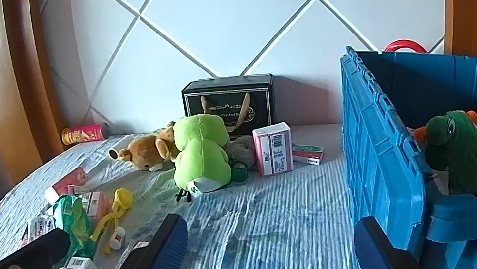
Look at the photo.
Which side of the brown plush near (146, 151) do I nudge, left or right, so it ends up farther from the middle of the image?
Right
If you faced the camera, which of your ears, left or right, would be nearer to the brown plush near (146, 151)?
Right
